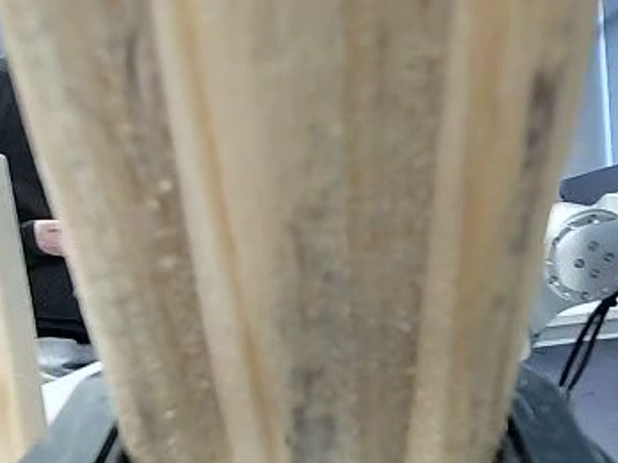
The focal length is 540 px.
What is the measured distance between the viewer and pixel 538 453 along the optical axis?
0.056 meters

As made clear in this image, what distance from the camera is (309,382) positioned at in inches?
2.07

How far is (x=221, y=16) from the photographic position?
0.042m

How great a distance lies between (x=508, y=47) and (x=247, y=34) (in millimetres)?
19

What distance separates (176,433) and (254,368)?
1.2cm

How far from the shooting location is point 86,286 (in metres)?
0.054

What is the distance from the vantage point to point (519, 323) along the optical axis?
0.053 meters

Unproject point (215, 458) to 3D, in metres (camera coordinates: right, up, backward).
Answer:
(-0.010, -0.025, -0.056)

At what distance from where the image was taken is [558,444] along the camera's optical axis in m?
0.058

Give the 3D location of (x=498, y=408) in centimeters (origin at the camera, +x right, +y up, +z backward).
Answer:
(2.1, -1.9, -5.5)

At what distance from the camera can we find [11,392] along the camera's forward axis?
0.736ft

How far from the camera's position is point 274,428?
0.177ft

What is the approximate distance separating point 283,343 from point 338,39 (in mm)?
27

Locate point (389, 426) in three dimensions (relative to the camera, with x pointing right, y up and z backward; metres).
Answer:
(0.008, -0.020, -0.054)

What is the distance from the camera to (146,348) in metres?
0.053
